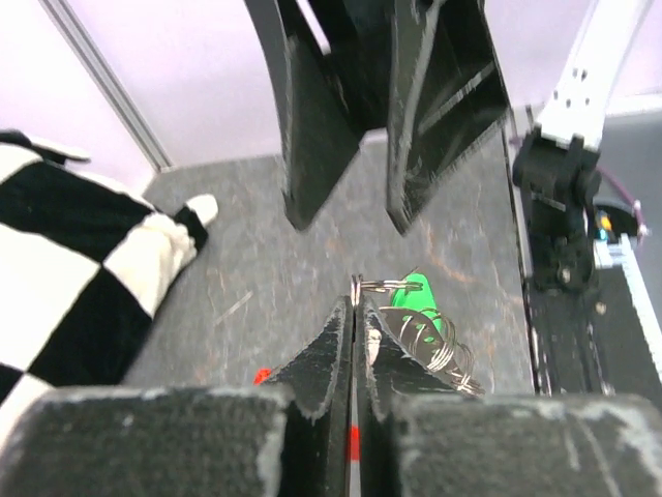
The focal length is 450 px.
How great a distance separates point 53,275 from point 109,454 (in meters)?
0.580

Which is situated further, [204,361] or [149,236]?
[149,236]

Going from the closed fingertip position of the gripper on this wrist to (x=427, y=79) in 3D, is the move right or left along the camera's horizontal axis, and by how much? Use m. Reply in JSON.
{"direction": "right", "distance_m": 0.029}

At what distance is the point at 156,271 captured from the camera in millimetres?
648

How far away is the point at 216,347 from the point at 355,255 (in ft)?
0.735

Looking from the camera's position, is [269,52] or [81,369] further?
[81,369]

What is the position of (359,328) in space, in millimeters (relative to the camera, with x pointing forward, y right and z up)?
(117, 8, -21)

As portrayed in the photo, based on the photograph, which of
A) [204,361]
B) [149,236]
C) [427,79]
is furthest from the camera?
[149,236]

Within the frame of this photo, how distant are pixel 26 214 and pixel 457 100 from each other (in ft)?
1.802

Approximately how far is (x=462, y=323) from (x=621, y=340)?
164 millimetres

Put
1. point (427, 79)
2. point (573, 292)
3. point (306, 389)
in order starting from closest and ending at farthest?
point (306, 389), point (427, 79), point (573, 292)

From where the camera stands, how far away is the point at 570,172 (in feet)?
1.470

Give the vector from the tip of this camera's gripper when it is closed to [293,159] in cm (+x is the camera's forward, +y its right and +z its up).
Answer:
(4.9, -2.4, 5.8)

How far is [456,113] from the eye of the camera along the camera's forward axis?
18.4 cm

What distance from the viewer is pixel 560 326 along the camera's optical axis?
1.561 ft

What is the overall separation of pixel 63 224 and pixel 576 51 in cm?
61.4

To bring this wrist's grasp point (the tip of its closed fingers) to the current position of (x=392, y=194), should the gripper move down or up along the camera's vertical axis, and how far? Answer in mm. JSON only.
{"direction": "up", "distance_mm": 39}

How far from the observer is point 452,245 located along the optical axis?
599 mm

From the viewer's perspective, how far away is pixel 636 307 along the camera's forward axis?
0.465 meters

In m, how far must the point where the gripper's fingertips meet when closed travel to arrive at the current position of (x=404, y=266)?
0.459

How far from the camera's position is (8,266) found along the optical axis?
50.4cm

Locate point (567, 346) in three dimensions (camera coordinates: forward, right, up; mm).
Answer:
(459, 252, -104)

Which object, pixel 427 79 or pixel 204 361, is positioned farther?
pixel 204 361

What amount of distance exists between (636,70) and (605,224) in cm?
32.2

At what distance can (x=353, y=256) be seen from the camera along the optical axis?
63.9 cm

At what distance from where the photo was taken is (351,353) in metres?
0.101

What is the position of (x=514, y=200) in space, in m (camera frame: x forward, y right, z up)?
(0.621, 0.262, 0.069)
